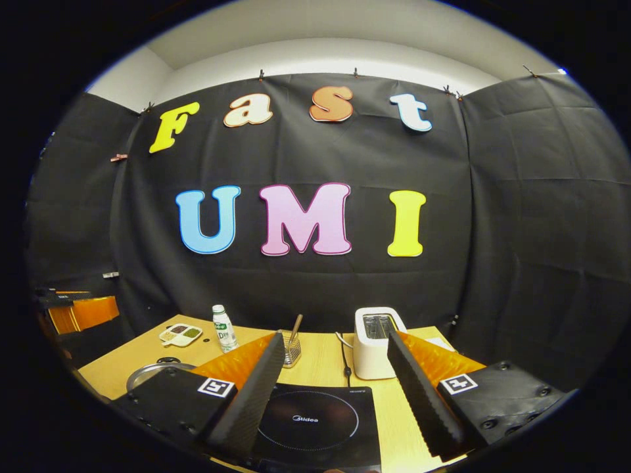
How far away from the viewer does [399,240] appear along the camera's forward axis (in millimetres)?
824

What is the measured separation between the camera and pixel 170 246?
33.26 inches

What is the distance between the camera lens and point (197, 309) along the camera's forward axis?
0.86 meters

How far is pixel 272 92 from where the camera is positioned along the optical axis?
2.577ft

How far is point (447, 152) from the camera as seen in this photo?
31.11 inches

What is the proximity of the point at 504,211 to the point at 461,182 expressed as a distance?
0.872ft

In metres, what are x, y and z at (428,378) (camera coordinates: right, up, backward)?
(0.051, -0.075, -0.066)

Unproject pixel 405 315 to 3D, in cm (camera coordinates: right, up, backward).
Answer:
(41.2, -41.6, -85.0)

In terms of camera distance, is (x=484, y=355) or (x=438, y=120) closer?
(x=484, y=355)

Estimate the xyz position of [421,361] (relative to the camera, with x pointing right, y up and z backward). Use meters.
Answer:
(0.056, -0.077, -0.085)

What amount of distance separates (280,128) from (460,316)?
4.380 ft

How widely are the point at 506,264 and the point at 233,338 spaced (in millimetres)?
1090

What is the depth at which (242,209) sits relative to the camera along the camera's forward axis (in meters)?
0.83

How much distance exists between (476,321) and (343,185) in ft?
3.11

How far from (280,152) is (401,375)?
0.89 meters

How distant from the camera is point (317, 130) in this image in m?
0.80

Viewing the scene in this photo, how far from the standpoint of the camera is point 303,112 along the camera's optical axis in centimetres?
79.2

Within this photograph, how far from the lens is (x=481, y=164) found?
731mm

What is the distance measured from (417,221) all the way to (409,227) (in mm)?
47
